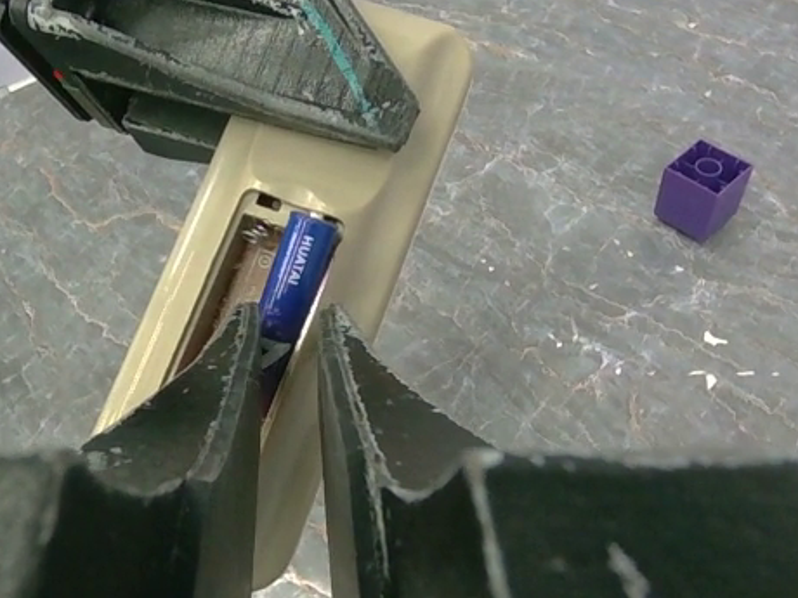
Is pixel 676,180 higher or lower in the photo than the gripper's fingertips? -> higher
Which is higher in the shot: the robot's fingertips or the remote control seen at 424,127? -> the remote control seen at 424,127
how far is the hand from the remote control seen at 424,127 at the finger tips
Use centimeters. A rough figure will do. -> about 5 cm
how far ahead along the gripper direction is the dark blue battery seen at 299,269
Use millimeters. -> about 9 mm
